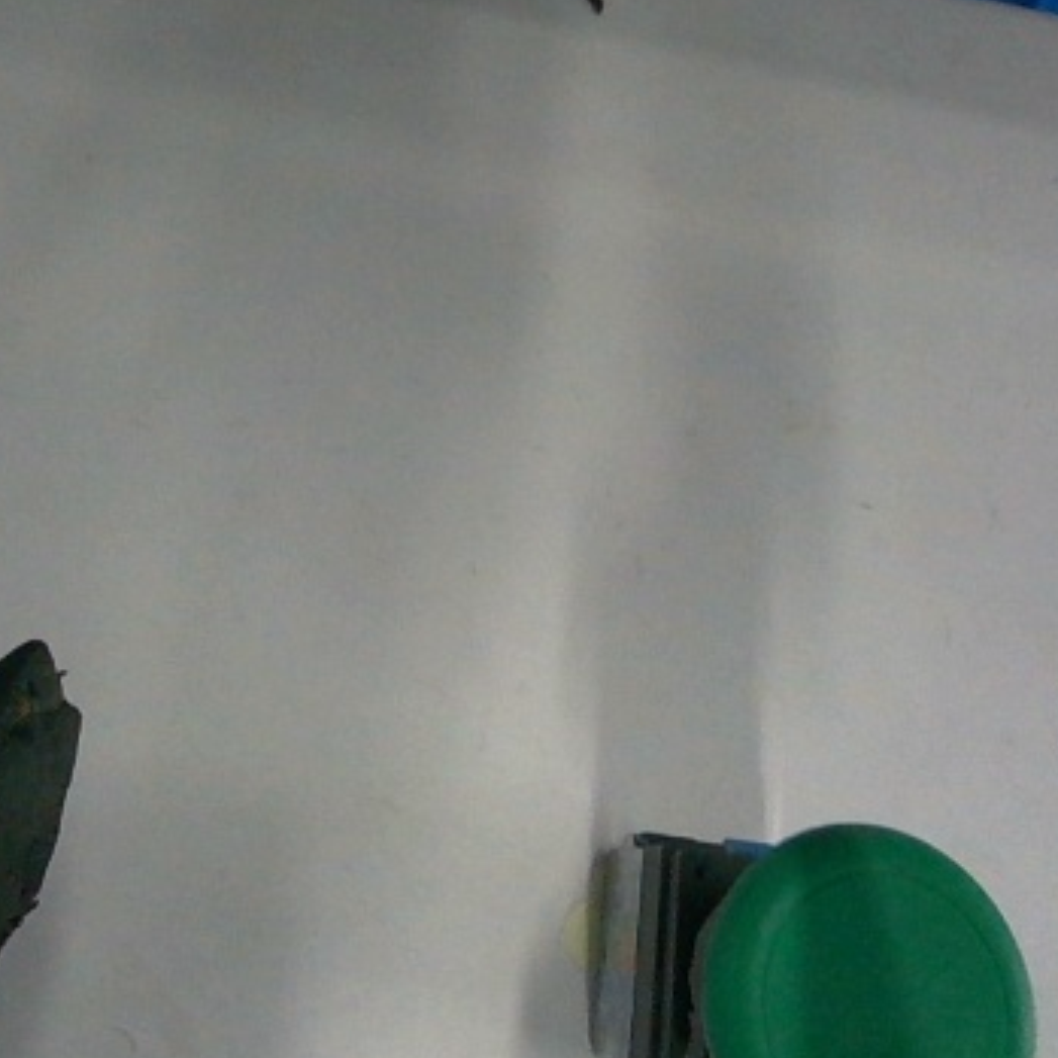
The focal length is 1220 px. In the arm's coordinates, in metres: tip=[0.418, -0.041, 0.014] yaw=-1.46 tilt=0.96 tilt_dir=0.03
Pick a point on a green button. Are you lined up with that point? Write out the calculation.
Green button: at (865, 983)
Where the gripper would land, going straight down: (433, 825)
Offset right in the image ≈ 0.040 m
Offset up in the image ≈ -0.023 m
Image right, in the arm's axes = (cos(yaw), sin(yaw)) = (cos(-1.46), sin(-1.46)) = (0.111, -0.994)
Image up, in the arm's axes = (-sin(yaw), cos(yaw)) = (0.994, 0.111)
Move = offset right × image right + offset up × image up = 0.040 × (0.111, -0.994) + (-0.023) × (0.994, 0.111) = (-0.018, -0.042) m
New position = tip + move = (0.418, -0.041) + (-0.018, -0.042) = (0.400, -0.083) m
Length of the move = √((-0.018)² + (-0.042)²) = 0.046 m
Lined up (within 0.02 m)? 0.046 ≥ 0.02, so no
